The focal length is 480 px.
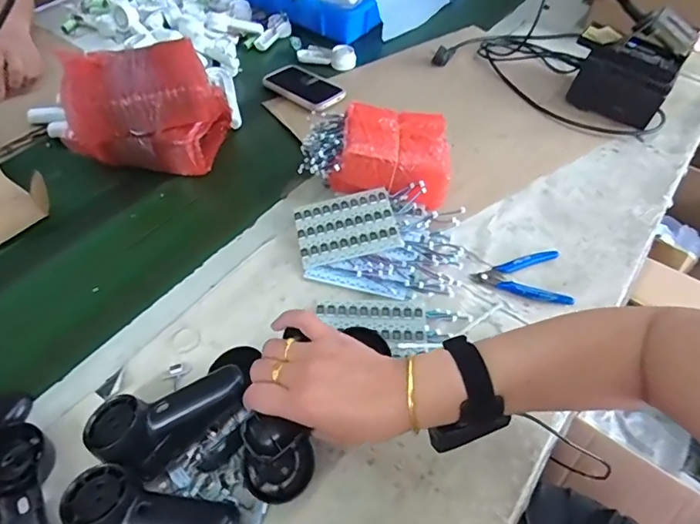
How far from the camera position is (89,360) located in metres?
0.529

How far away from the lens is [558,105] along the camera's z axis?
823mm

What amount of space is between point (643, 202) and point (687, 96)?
1.072 ft

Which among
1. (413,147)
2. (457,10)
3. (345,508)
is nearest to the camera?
(345,508)

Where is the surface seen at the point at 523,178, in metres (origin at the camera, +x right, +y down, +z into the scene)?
(0.300, -0.145, 0.830)

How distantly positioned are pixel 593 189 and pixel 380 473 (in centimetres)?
52.4

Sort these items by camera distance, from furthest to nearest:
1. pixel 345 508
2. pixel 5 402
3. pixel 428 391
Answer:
1. pixel 5 402
2. pixel 345 508
3. pixel 428 391

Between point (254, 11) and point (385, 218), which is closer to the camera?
point (385, 218)

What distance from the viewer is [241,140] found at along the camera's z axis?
787 millimetres

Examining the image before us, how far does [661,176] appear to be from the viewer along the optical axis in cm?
75.4

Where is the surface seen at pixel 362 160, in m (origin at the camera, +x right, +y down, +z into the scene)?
(0.016, -0.131, 0.621)

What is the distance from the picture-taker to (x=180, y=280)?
0.597m

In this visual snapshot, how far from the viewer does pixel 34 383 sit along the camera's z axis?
0.516m

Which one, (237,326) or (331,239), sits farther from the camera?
(331,239)

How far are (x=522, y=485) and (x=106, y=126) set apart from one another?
0.648 m

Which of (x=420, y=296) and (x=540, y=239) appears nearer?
(x=420, y=296)

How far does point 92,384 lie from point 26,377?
0.260 feet

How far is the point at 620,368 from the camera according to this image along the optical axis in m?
0.370

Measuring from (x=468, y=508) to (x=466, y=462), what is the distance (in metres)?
0.040

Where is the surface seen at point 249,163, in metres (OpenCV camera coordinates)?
(-0.159, -0.156, 0.758)

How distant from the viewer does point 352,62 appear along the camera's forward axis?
3.075 feet

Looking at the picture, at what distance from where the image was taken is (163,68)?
0.652m

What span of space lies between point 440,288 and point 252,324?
22.6 centimetres
